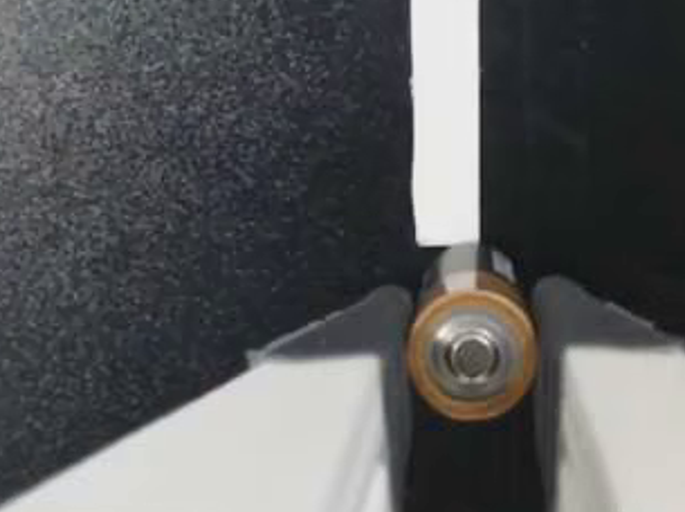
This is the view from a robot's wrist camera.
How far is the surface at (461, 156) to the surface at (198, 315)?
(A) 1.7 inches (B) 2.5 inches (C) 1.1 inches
(A)
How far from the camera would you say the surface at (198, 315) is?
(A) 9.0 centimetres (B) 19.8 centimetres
(B)
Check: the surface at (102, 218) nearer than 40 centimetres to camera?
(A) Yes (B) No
(A)
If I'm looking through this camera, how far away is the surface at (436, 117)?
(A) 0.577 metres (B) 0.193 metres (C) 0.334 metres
(B)
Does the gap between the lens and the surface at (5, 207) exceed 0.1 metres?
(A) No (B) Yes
(B)
